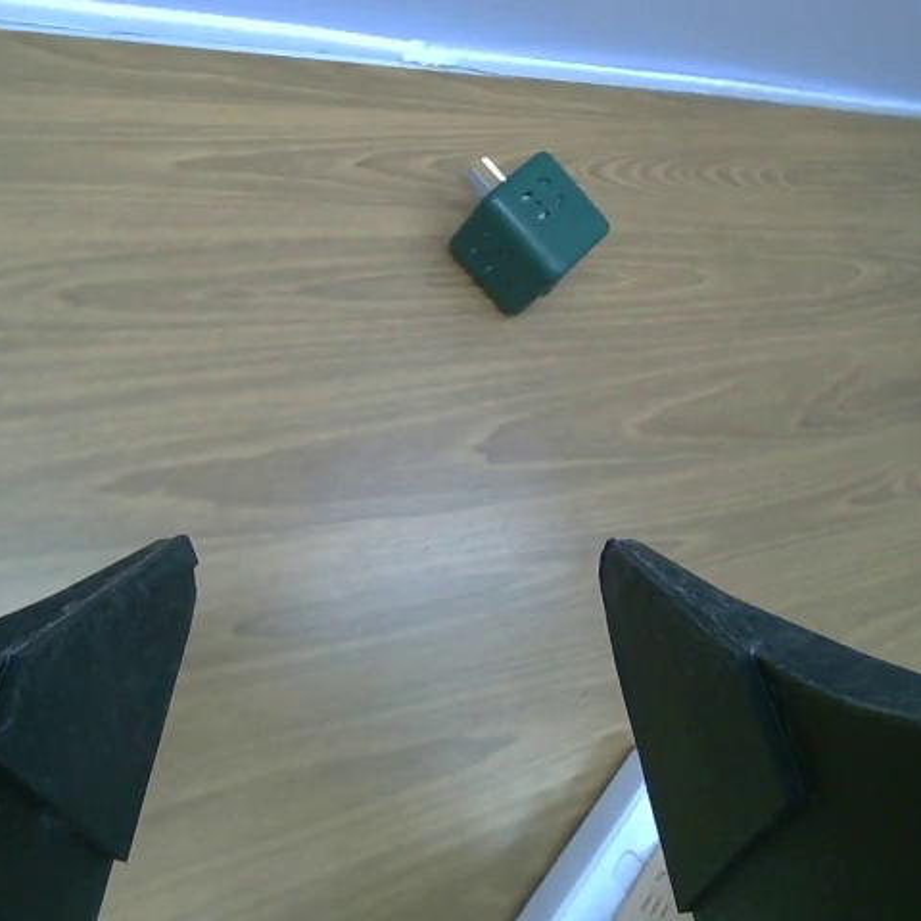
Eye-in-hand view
If the photo is cropped starting at the lower edge, would the strip be removed before the dark green cube plug?
yes

For the quickest grab of the strip, should the gripper parked at the right or left edge of the picture be used?
right

Sweeping sideways from the photo's centre, which direction gets you to the edge without ever passing the strip, left or right?
left

Would the dark green cube plug have a smaller row number than the strip in an image array where row 0 is the top?
yes

